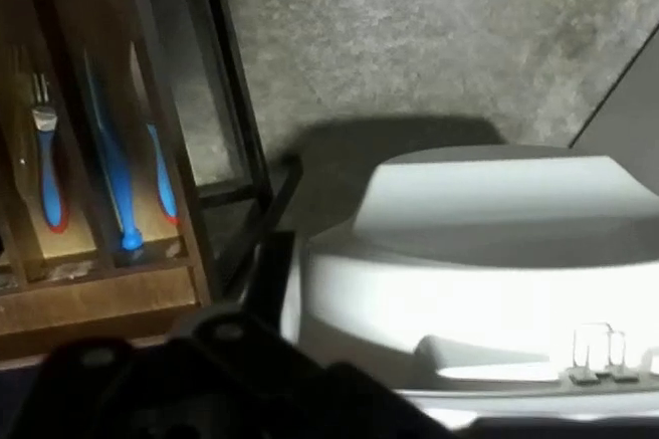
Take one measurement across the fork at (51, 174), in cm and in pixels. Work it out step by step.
Physical span ≈ 12.9 cm
Opposite edges: (39, 74), (58, 232)
Span in pixels = √((58 − 39)² + (232 − 74)²) = 159 px
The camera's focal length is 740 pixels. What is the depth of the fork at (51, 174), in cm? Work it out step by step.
Distance = focal length × physical span ÷ span in pixels = 740 × 12.9 ÷ 159 = 60.0 cm
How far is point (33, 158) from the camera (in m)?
0.591
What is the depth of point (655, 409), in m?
0.489
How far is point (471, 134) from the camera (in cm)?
135.0
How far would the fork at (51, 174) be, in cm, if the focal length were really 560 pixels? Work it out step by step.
Distance = focal length × physical span ÷ span in pixels = 560 × 12.9 ÷ 159 = 45.4 cm
